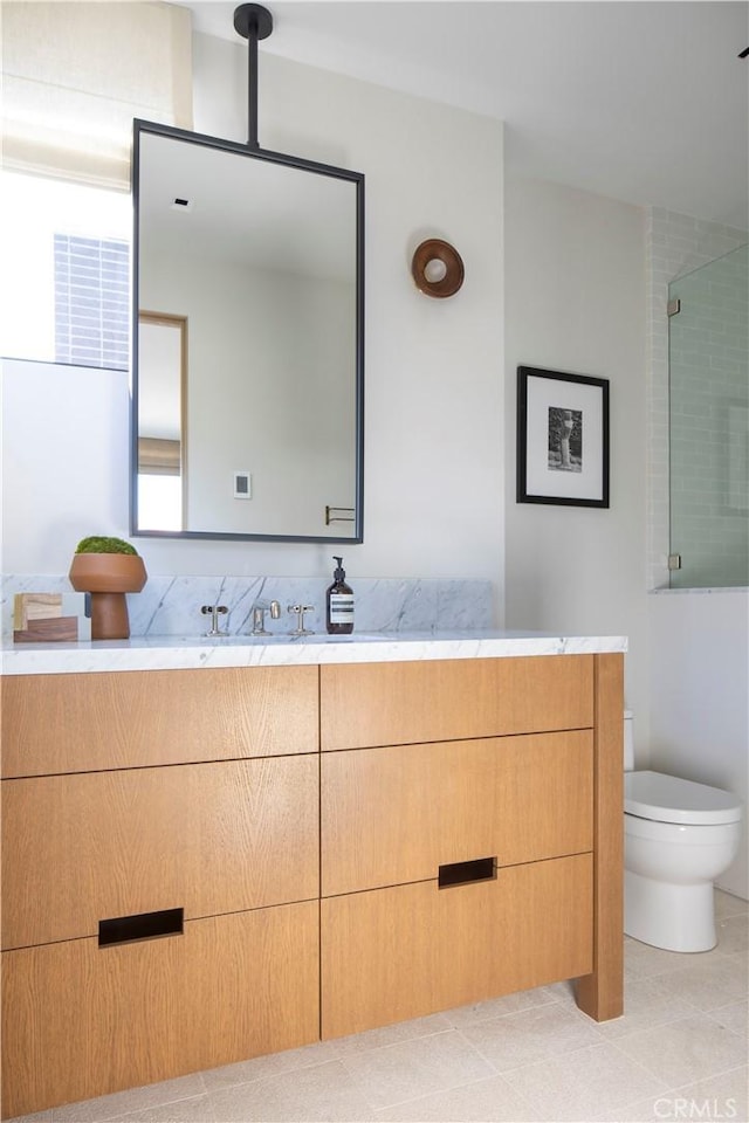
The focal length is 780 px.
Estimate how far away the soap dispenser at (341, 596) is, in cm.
208.4
